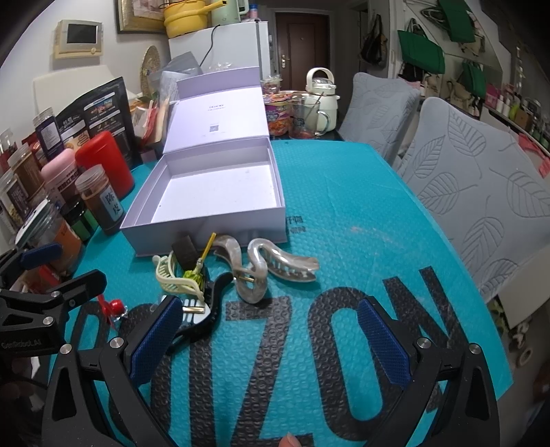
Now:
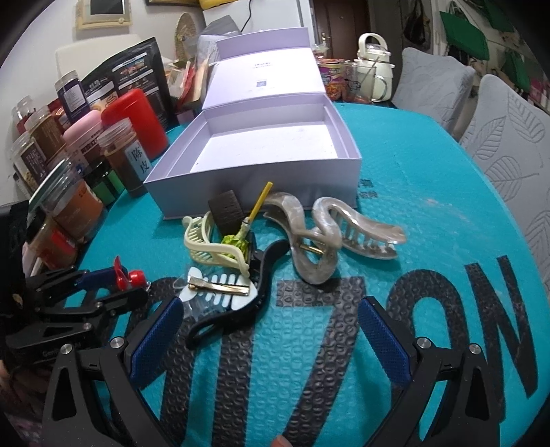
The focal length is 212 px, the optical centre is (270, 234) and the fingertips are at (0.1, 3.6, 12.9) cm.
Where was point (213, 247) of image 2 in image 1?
[178, 280]
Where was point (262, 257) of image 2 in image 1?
[212, 286]
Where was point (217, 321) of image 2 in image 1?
[184, 333]
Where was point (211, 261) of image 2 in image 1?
[177, 291]
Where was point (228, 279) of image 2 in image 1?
[190, 302]
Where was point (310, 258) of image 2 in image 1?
[247, 285]
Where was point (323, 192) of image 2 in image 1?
[258, 232]
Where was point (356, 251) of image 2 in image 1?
[283, 277]
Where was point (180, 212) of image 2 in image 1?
[150, 251]
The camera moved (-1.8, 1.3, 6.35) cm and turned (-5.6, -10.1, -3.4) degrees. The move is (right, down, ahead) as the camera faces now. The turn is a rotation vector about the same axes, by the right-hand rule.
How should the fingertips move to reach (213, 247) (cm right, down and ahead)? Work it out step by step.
Same point in image 1: (178, 280)
Lens distortion: small
Without the rotation = (178, 280) rotated by (5.6, 10.1, 3.4) degrees = (219, 253)
Disparity in x = 219 - 213 = 6 px, too small to triangulate
Depth: about 14.8 cm
Right of the camera = (x - centre x) * depth / focal length = (213 - 270) * 14.8 / 212 = -4.0 cm
Down from the camera = (y - centre y) * depth / focal length = (247 - 234) * 14.8 / 212 = 0.9 cm
Offset = (right, down, depth) - fingertips = (-4.0, 0.9, 14.8) - (0.1, 3.6, 12.9) = (-4.1, -2.7, 1.9) cm
If I closed now, would that point be between the fingertips? no
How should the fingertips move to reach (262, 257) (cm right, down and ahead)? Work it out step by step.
Same point in image 1: (212, 286)
Lens distortion: too large to triangulate
Depth: about 15.8 cm
Right of the camera = (x - centre x) * depth / focal length = (262 - 270) * 15.8 / 212 = -0.6 cm
Down from the camera = (y - centre y) * depth / focal length = (257 - 234) * 15.8 / 212 = 1.7 cm
Offset = (right, down, depth) - fingertips = (-0.6, 1.7, 15.8) - (0.1, 3.6, 12.9) = (-0.7, -1.9, 2.9) cm
If I closed now, would that point be between the fingertips? no
